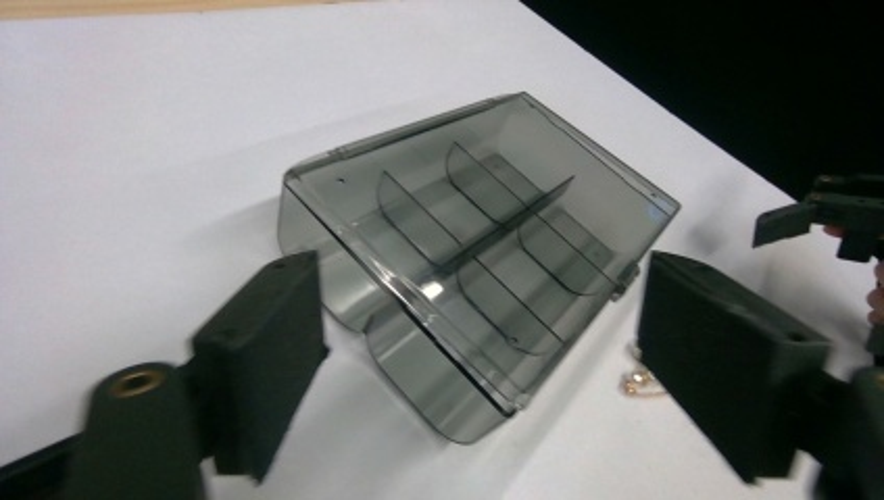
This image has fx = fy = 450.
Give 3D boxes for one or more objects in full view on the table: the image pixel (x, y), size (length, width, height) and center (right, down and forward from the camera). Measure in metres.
clear gray plastic box: [470, 246]; [0.186, 0.129, 0.048]; [0.030, -0.011, 0.239] m

